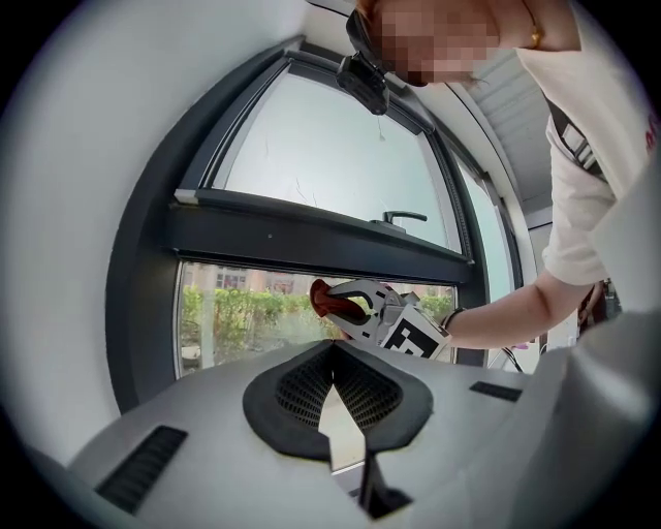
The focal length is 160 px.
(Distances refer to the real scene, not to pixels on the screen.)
- Kindly provide the distance between pixel (272, 238) and pixel (262, 278).
- 115mm
- Which of pixel (366, 120) and pixel (272, 238) is at the front, depth-wise?
- pixel (272, 238)
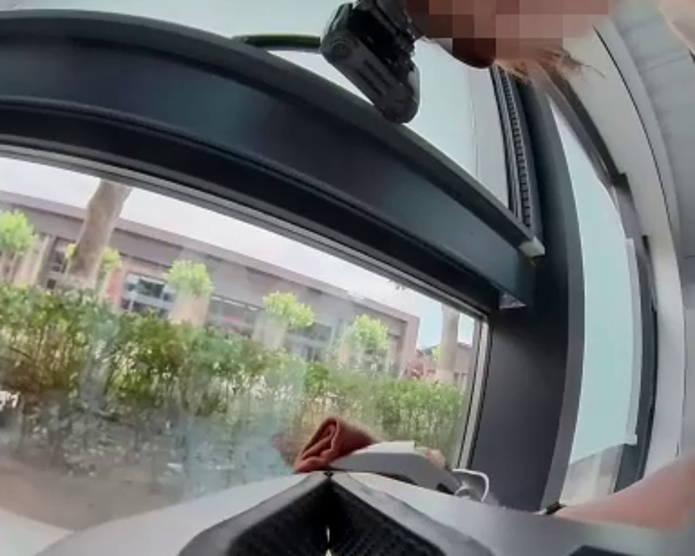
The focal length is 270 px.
- Kindly provide the distance between pixel (507, 368) and pixel (76, 330).
- 495mm
- Which of pixel (243, 93) and pixel (534, 225) is at the front, depth-wise?
- pixel (243, 93)
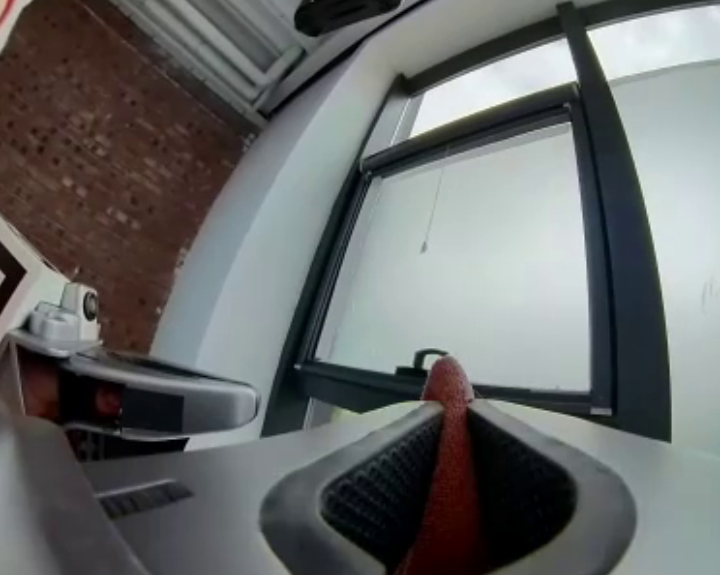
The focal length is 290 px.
- Kindly provide the distance between pixel (293, 86) and pixel (639, 198).
- 2105mm
- Which of pixel (442, 392) and pixel (419, 302) is at the front, depth-wise?
- pixel (442, 392)
